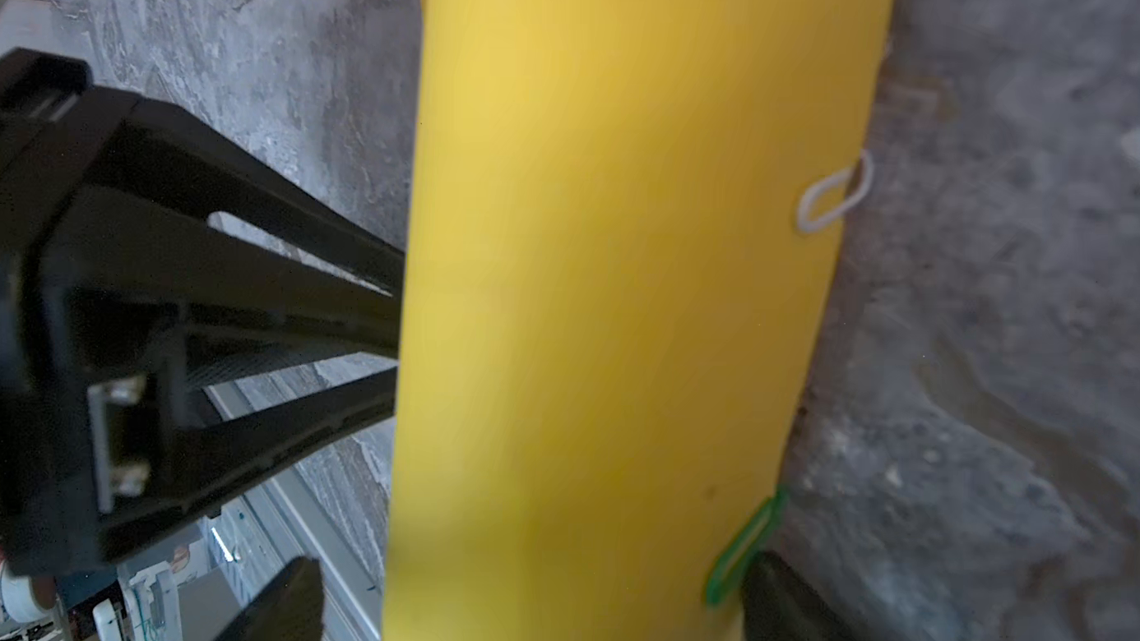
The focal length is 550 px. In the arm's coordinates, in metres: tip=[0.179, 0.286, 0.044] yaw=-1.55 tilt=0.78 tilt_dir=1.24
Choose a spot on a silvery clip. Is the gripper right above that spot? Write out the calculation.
Silvery clip: pixel (835, 201)
Where the gripper would land: (646, 498)
Gap right in the picture ≈ 0.032 m
Gap up in the picture ≈ 0.062 m
Picture right, in the arm's axes = (cos(yaw), sin(yaw)) = (cos(-1.55), sin(-1.55)) = (0.021, -1.000)
Picture up, in the arm's axes = (-sin(yaw), cos(yaw)) = (1.000, 0.021)
Move = gap right * picture right + gap up * picture up = 0.032 * (0.021, -1.000) + 0.062 * (1.000, 0.021) = (0.063, -0.031) m
New position = tip + move = (0.179, 0.286) + (0.063, -0.031) = (0.242, 0.255) m
Length of the move = sqrt(0.063^2 + (-0.031)^2) = 0.070 m
Lined up (within 0.02 m)? 0.070 >= 0.02, so no
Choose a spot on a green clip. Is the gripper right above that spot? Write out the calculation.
Green clip: pixel (744, 547)
Where the gripper would land: (646, 498)
Gap right in the picture ≈ 0.026 m
Gap up in the picture ≈ 0.009 m (measured parallel to the ground, though from here the point appears below the landing spot)
Picture right, in the arm's axes = (cos(yaw), sin(yaw)) = (cos(-1.55), sin(-1.55)) = (0.021, -1.000)
Picture up, in the arm's axes = (-sin(yaw), cos(yaw)) = (1.000, 0.021)
Move = gap right * picture right + gap up * picture up = 0.026 * (0.021, -1.000) + 0.009 * (1.000, 0.021) = (0.010, -0.026) m
New position = tip + move = (0.179, 0.286) + (0.010, -0.026) = (0.189, 0.260) m
Length of the move = sqrt(0.010^2 + (-0.026)^2) = 0.028 m
Lined up (within 0.02 m)? 0.028 >= 0.02, so no
